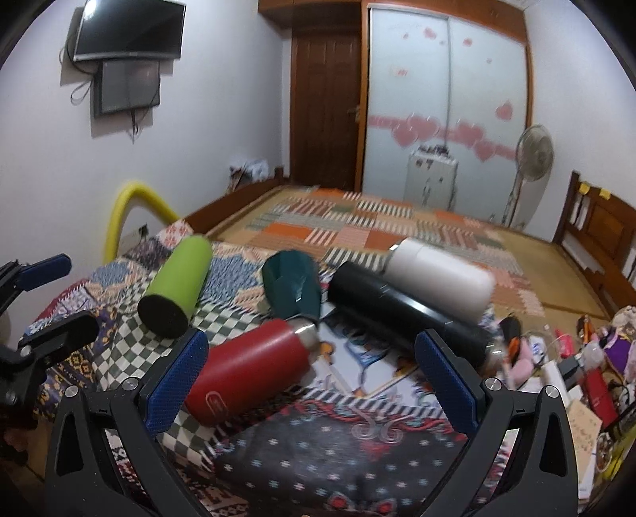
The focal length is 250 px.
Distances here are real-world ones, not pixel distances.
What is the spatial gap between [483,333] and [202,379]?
24.2cm

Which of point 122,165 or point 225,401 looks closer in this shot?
point 225,401

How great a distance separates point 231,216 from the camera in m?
1.029

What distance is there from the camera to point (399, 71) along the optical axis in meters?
1.476

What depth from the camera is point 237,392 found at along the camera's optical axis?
0.157m

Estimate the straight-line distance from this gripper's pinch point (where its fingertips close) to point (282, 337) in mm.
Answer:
69

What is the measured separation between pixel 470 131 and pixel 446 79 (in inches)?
19.06

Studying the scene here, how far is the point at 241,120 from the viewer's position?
6.015 feet

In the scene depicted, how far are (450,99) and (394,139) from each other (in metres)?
0.647

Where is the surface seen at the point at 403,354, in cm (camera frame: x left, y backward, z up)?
(-10.1, -24.3, -9.9)

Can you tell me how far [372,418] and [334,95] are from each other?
9.366 ft

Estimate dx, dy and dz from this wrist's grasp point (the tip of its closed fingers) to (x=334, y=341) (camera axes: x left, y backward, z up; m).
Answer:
(-0.025, -0.132, -0.049)

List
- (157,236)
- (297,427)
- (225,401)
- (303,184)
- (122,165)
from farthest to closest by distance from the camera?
1. (303,184)
2. (122,165)
3. (157,236)
4. (297,427)
5. (225,401)

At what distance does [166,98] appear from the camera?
40.75 inches

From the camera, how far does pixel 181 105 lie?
46.02 inches

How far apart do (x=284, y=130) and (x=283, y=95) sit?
44.8 cm

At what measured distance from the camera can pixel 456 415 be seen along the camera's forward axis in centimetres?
6.5

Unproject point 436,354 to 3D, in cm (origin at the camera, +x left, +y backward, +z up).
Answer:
(-5.4, -9.1, -3.9)

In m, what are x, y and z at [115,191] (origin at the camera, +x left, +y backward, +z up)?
(1.012, -0.932, 0.372)

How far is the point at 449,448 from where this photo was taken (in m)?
0.143

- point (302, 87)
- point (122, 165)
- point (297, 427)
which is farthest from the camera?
point (302, 87)

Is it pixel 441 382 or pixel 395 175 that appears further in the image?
pixel 395 175

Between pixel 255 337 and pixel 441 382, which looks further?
pixel 255 337

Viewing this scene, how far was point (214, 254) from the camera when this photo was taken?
0.428 m

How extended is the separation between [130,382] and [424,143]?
222.5 cm

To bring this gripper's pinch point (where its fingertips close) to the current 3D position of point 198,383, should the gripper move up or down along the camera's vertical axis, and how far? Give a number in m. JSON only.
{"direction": "down", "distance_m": 0.049}

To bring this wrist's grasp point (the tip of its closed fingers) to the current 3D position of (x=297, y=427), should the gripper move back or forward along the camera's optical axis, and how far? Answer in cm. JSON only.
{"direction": "forward", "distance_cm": 4.4}
